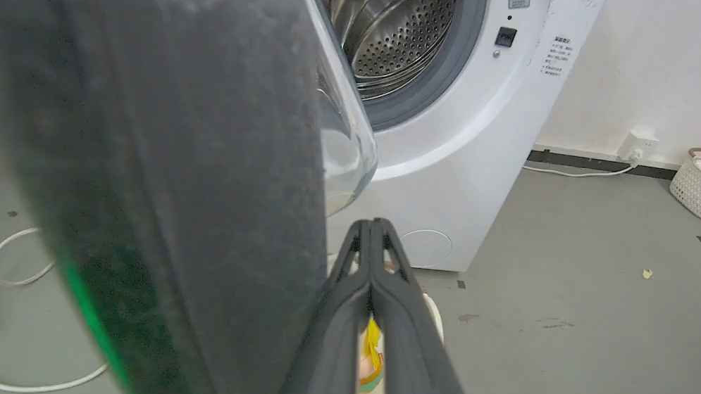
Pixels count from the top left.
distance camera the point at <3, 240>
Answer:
69.3 cm
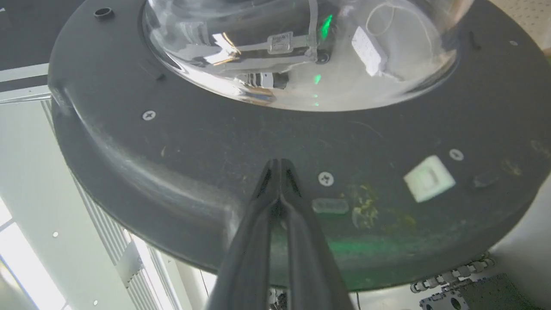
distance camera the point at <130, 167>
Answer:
12.5 cm
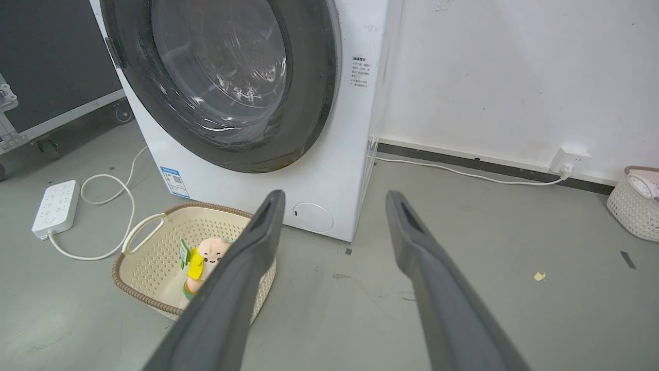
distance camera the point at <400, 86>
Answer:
91.6 cm
